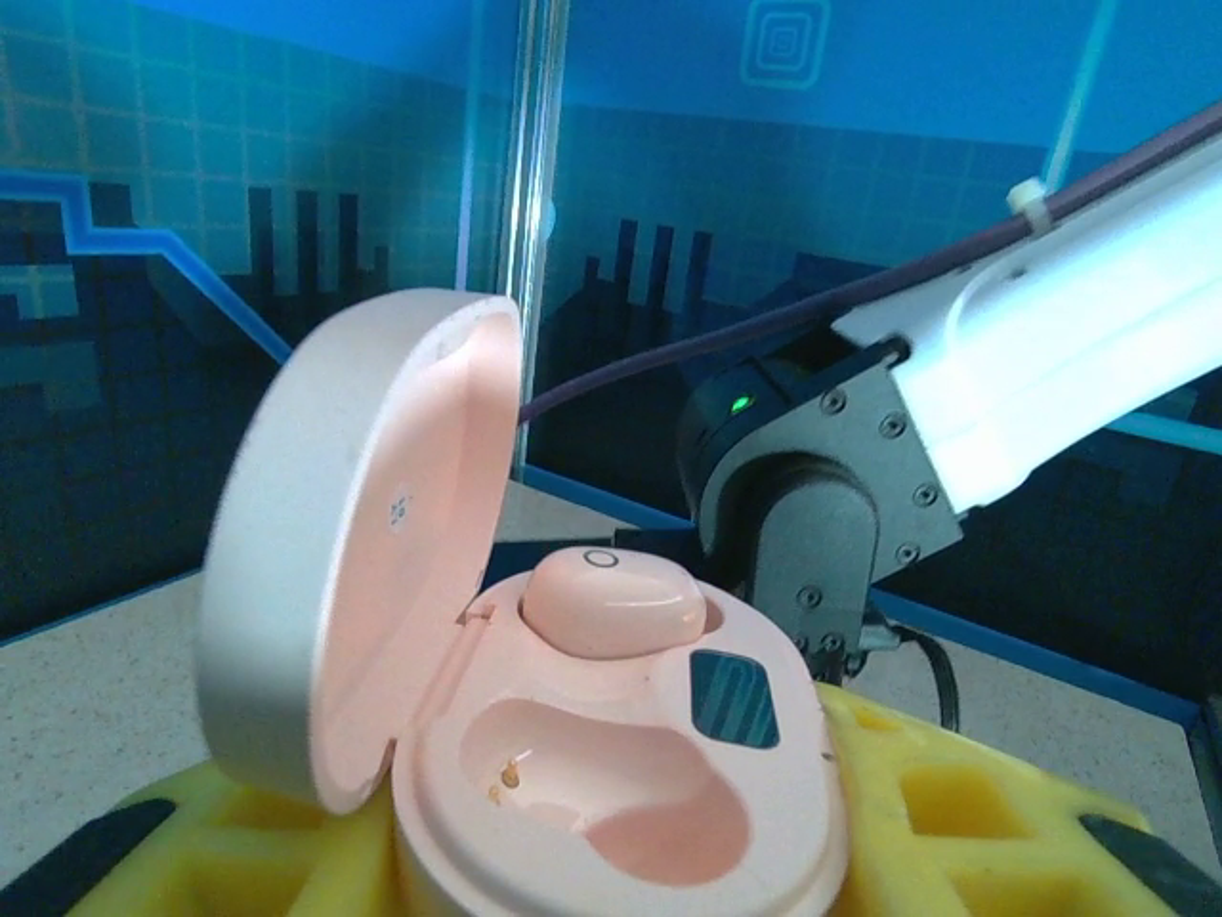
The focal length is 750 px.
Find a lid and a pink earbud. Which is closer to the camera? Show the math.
Lid: at (308, 682), depth ≈ 4.3 cm
Pink earbud: at (600, 602), depth ≈ 7.8 cm
Compare the depths: 4.3 < 7.8
Closer to the camera: lid
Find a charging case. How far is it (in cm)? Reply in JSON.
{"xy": [663, 782], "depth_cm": 6.1}
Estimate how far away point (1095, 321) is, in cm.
18.8
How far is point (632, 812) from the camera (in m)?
0.06
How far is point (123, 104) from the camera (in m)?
0.48
